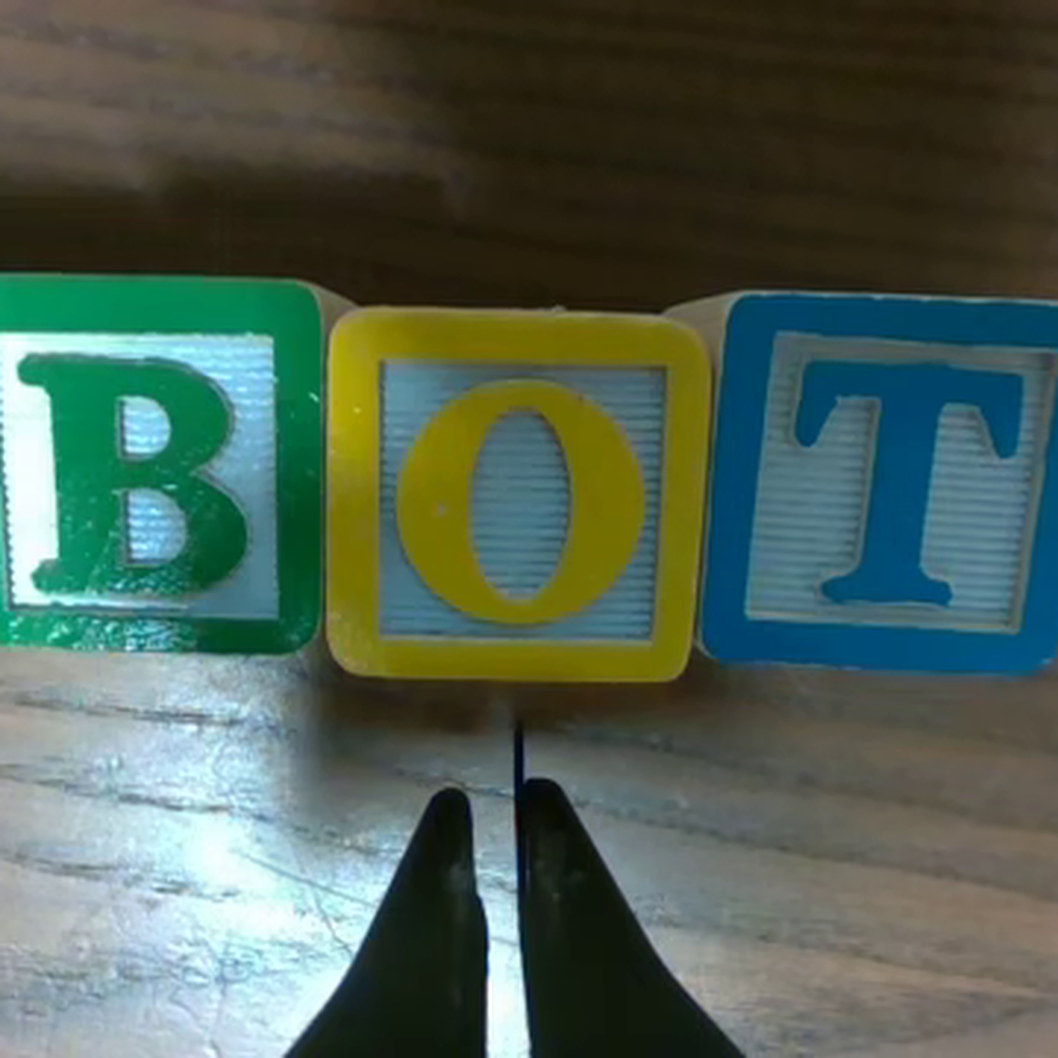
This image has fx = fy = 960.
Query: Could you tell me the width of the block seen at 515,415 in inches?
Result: 1.1 in
